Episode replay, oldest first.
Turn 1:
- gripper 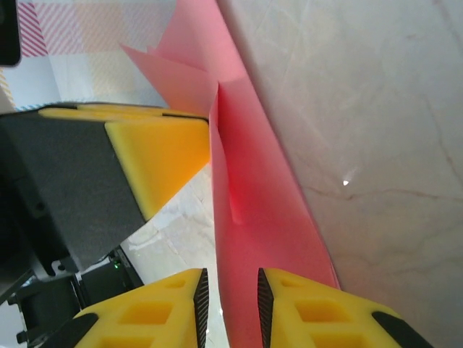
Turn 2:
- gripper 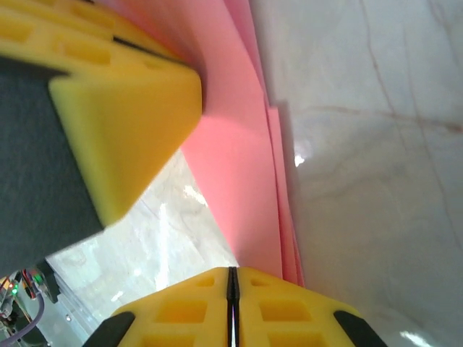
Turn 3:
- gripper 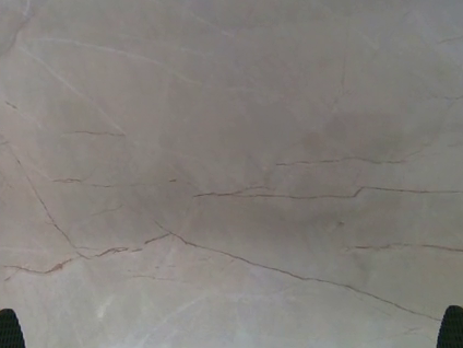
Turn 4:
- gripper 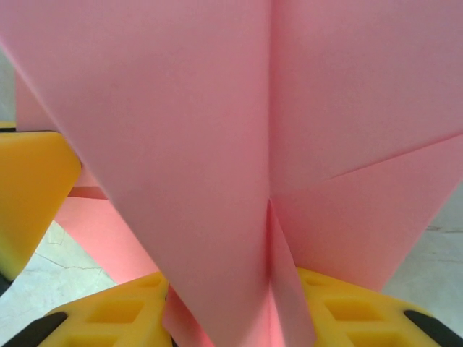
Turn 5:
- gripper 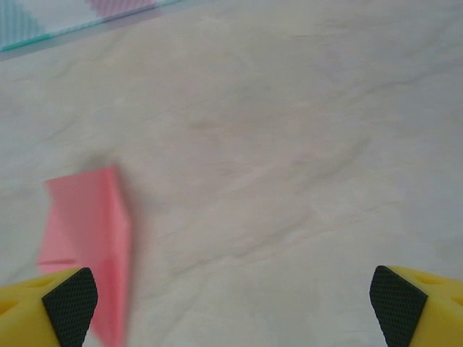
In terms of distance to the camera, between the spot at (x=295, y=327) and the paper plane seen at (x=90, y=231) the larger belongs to the paper plane seen at (x=90, y=231).
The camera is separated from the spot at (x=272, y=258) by 11.0 inches.
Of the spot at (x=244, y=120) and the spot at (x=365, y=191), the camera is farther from the spot at (x=244, y=120).
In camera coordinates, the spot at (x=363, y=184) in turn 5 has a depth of 11.3 inches.
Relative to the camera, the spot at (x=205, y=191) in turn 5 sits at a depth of 12.3 inches.
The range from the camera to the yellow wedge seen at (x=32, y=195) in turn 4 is 3.0 inches.
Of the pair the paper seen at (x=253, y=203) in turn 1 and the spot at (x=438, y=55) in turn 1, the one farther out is the paper seen at (x=253, y=203) in turn 1.
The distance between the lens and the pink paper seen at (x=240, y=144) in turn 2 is 2.9 inches.
